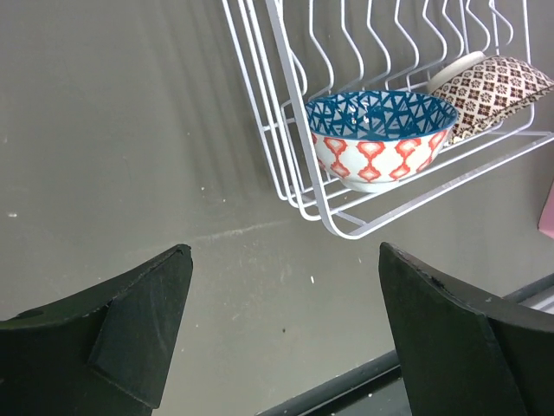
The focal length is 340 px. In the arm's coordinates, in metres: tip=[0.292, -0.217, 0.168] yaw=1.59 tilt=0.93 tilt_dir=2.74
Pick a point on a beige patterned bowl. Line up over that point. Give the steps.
Beige patterned bowl: pixel (500, 86)
Where the gripper would land: (200, 224)
Gap right in the image ≈ 0.210 m
Gap up in the image ≈ 0.109 m
Image right, in the arm's axes = (cos(yaw), sin(yaw)) = (cos(1.59), sin(1.59)) = (-0.019, 1.000)
Image up, in the arm's axes = (-sin(yaw), cos(yaw)) = (-1.000, -0.019)
Move = gap right * image right + gap up * image up = 0.210 * (-0.019, 1.000) + 0.109 * (-1.000, -0.019) = (-0.113, 0.208) m
Goal = tip + move = (0.292, -0.217) + (-0.113, 0.208) = (0.179, -0.009) m
Distance to move = sqrt((-0.113)^2 + 0.208^2) = 0.237 m
Lined up before moving (within 0.02 m)? 0.237 >= 0.02, so no
